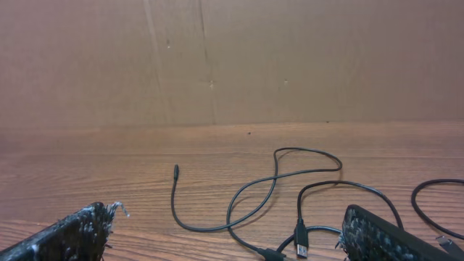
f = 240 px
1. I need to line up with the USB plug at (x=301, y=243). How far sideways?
Right by 0.086 metres.
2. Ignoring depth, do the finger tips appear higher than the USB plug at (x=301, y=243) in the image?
Yes.
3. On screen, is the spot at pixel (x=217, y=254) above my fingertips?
No.
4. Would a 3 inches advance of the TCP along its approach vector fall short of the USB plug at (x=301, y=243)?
Yes.
